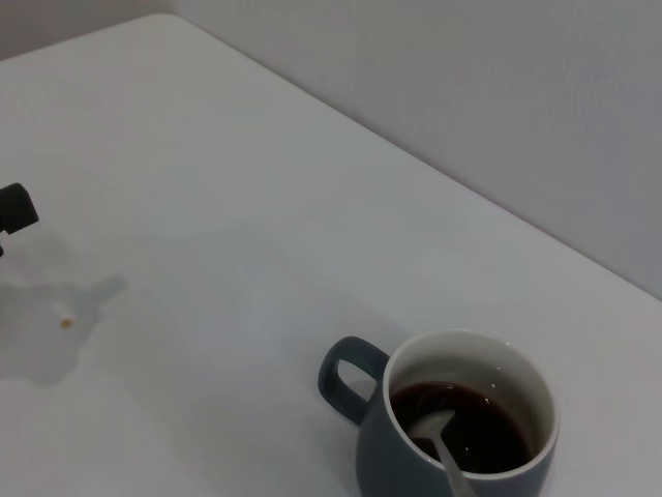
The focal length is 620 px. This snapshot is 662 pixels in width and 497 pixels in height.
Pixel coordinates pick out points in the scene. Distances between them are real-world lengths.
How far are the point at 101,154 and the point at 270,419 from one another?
0.926 ft

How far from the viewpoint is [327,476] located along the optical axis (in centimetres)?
33.7

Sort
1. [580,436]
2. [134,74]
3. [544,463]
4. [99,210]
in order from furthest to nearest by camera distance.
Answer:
[134,74]
[99,210]
[580,436]
[544,463]

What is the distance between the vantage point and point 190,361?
381mm

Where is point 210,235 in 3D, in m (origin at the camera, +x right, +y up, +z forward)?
(-0.094, 0.011, 0.460)

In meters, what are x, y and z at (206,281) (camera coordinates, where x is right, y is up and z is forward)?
(-0.090, -0.021, 0.427)

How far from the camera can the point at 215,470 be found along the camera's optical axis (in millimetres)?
335

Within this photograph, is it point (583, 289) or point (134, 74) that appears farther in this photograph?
point (134, 74)

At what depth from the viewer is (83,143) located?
0.525m

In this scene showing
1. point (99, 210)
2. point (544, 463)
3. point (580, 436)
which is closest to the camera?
point (544, 463)

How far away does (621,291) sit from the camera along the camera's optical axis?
45.0 cm

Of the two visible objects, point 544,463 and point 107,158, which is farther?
point 107,158

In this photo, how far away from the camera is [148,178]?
0.499 metres

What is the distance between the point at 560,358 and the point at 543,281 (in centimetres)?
6.7

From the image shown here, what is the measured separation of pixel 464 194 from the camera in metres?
0.513

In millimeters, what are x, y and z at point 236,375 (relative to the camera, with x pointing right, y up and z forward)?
(-61, -75, 377)

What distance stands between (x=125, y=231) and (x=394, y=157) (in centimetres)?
23.0

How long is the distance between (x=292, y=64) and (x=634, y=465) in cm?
44.3

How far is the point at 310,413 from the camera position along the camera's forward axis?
1.189ft

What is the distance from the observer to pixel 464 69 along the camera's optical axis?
0.461 metres

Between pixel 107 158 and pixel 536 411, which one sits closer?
pixel 536 411

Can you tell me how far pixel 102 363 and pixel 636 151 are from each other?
355 mm

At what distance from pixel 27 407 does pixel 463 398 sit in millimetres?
240
